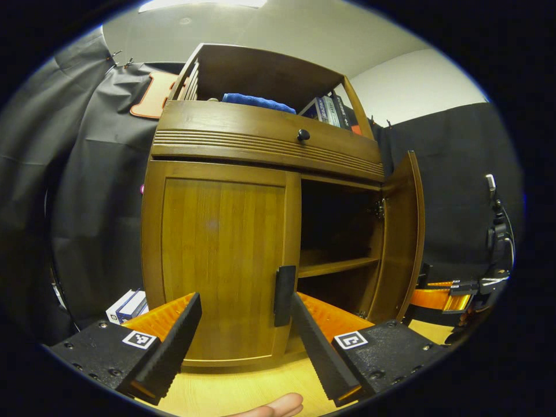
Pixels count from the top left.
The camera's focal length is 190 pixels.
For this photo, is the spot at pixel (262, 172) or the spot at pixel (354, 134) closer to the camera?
spot at pixel (262, 172)

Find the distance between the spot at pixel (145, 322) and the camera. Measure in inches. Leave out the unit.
2.8

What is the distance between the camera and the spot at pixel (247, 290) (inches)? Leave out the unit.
11.3

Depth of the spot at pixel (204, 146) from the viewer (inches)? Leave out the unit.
11.0

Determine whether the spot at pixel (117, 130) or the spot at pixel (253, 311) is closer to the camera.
spot at pixel (253, 311)

